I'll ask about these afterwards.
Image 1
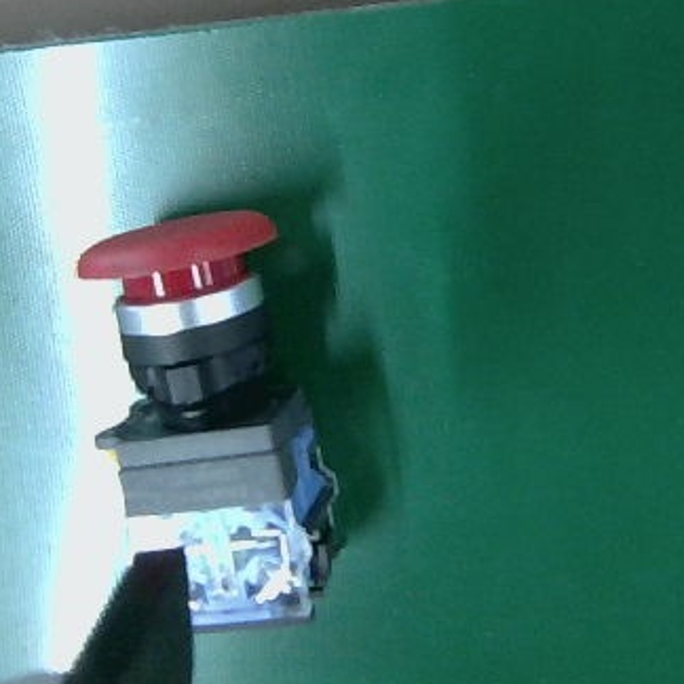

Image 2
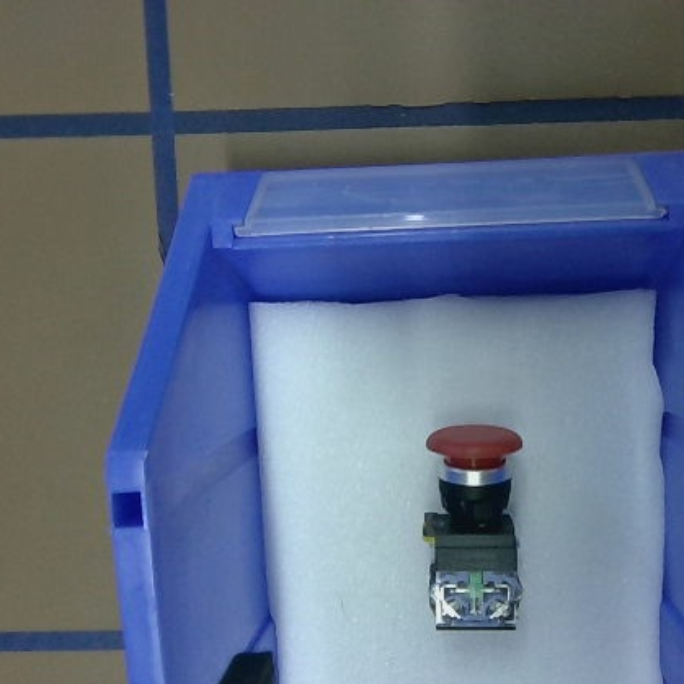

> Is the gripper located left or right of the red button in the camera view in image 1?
right
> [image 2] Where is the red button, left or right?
right
